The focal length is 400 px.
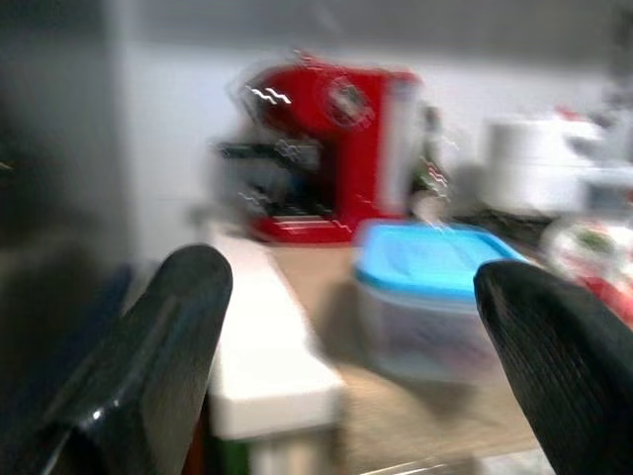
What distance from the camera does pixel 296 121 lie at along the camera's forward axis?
572mm

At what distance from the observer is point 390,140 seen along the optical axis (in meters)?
0.610

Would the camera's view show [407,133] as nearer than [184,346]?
No

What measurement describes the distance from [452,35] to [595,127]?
1.135 feet

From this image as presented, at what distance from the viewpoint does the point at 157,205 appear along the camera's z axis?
778 millimetres

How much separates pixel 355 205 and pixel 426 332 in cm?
37.6

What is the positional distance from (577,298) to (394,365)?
22.8 centimetres

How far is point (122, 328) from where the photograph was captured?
65mm

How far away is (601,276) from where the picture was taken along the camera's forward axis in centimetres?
36.7

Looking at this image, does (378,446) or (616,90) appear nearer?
(378,446)

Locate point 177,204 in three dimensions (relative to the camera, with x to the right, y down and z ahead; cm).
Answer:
(-27.5, -6.7, 78.6)

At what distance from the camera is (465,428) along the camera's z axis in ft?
1.029

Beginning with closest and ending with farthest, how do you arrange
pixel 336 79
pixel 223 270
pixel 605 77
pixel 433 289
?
pixel 223 270 < pixel 433 289 < pixel 336 79 < pixel 605 77

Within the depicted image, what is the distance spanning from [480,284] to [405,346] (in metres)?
0.190

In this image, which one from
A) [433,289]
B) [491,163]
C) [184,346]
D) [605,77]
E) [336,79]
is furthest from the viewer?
[605,77]

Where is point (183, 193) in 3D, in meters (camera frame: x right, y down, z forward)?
(-0.263, -0.088, 0.784)

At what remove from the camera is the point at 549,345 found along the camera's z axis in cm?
7.2

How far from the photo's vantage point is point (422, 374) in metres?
0.283

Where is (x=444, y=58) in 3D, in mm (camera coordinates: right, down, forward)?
(267, -381, 847)

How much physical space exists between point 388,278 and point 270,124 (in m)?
0.439

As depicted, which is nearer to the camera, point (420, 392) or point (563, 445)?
point (563, 445)

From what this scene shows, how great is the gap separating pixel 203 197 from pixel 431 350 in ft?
2.049

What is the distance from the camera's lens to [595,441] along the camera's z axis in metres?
0.061
